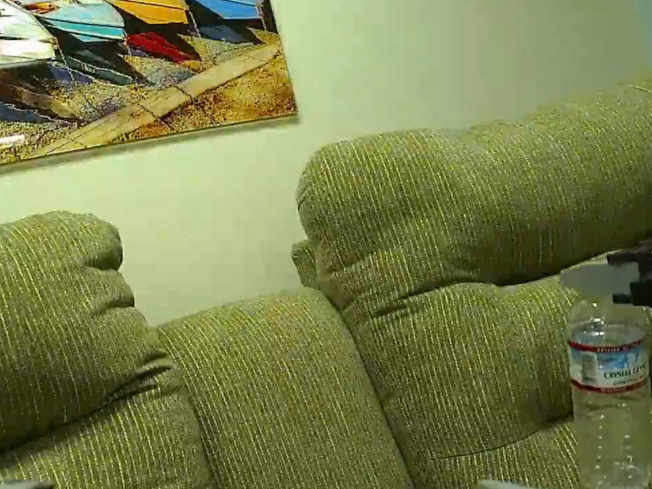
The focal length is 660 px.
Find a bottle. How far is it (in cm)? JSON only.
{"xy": [606, 338], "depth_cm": 50.5}
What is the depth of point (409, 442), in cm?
91.7
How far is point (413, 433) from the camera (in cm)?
90.7
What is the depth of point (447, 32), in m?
1.431
